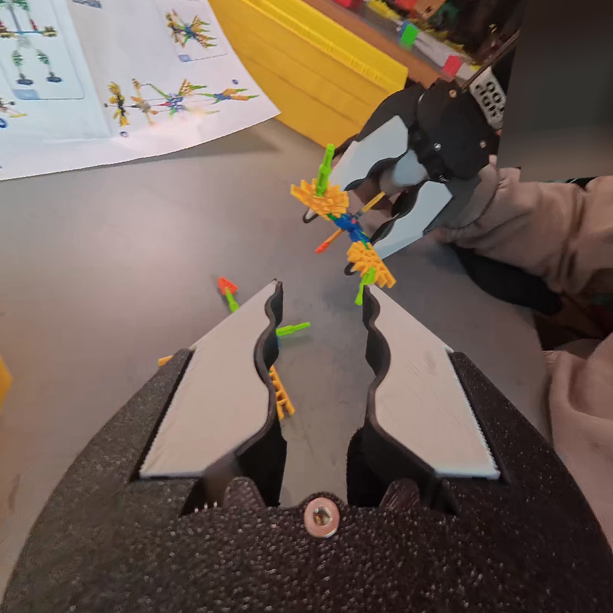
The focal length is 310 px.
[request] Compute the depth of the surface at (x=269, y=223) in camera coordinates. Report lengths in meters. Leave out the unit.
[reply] 0.311
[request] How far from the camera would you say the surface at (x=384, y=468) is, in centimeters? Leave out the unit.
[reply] 7.2
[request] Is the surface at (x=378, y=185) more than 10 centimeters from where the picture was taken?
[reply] yes
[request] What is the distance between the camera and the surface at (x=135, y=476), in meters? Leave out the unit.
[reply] 0.063
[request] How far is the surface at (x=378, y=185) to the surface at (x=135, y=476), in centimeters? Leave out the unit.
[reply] 29.3
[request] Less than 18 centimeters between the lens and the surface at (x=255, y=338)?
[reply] yes
